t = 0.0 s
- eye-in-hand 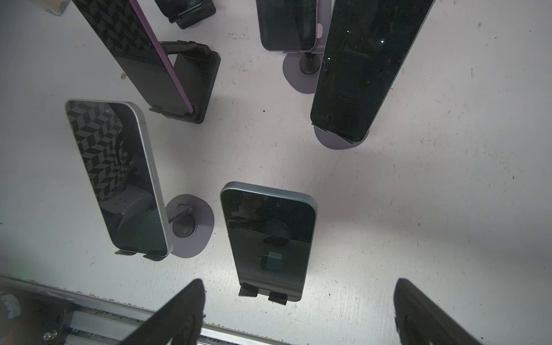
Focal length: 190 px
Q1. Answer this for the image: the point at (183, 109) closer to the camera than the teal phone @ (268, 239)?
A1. no

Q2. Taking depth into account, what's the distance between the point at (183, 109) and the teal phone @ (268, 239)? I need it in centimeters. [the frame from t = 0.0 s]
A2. 23.2

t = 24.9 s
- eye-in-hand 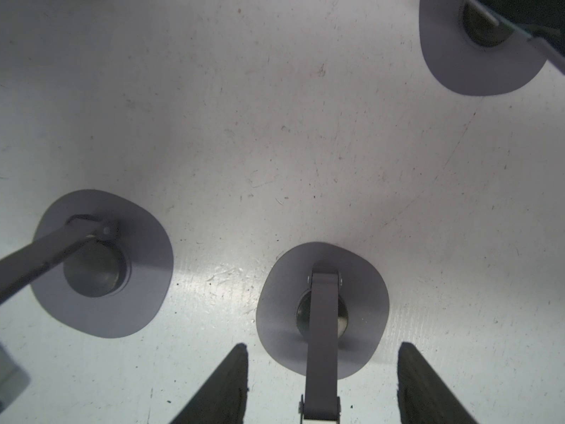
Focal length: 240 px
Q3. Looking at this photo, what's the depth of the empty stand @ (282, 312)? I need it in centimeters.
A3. 15.3

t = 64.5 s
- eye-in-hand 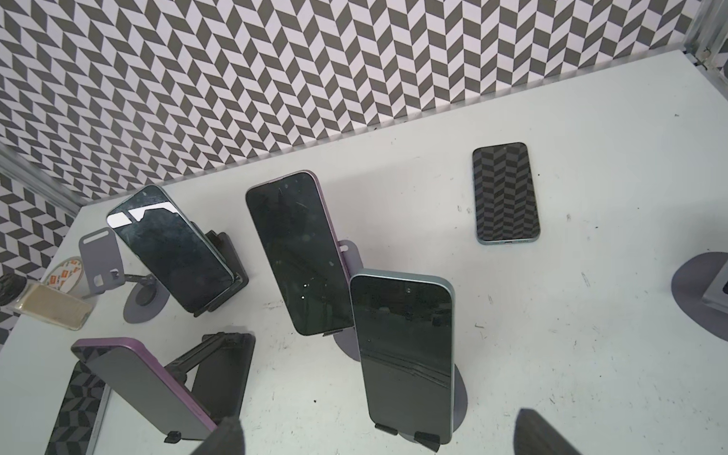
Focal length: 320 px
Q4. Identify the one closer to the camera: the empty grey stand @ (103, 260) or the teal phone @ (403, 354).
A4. teal phone

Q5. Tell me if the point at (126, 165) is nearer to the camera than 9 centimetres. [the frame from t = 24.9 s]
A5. no

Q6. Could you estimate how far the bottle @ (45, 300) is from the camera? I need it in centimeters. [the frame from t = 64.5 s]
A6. 44.2

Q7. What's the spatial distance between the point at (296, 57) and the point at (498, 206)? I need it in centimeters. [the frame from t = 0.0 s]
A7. 34.6

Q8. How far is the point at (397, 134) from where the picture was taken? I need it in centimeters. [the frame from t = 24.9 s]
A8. 14.1

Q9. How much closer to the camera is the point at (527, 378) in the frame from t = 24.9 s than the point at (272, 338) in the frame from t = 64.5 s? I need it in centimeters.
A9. 25.4

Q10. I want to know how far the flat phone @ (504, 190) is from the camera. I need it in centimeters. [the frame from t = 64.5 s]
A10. 41.3

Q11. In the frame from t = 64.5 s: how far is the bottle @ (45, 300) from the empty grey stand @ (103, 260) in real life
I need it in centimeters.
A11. 10.7

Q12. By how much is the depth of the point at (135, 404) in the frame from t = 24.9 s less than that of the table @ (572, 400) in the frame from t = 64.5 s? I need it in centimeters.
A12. 11.3

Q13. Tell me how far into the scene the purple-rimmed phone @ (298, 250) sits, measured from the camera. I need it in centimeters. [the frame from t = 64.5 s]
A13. 28.9

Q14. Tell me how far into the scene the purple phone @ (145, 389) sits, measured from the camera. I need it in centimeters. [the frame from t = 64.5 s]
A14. 28.3

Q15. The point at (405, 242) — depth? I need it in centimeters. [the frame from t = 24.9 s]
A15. 14.3

